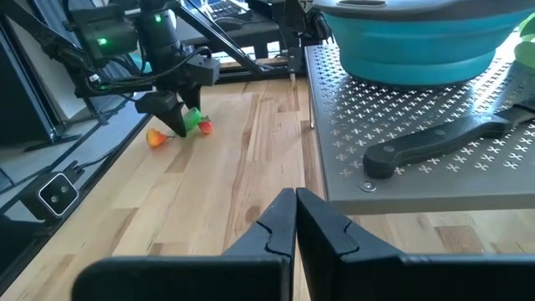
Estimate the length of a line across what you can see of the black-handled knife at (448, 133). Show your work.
Physical size ~ 1.9 cm
Edges: (445, 123), (455, 151)
Size in pixels = sqrt((455 - 445)**2 + (151 - 123)**2) = 30 px
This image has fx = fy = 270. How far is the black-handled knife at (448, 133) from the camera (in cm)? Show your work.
Depth = focal length * physical size / size in pixels = 270 * 1.9 / 30 = 17.1 cm
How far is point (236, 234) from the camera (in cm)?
30.3
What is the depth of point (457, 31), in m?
0.187
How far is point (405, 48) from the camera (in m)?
0.206
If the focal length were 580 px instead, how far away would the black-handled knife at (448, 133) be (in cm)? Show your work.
Depth = focal length * physical size / size in pixels = 580 * 1.9 / 30 = 36.7 cm
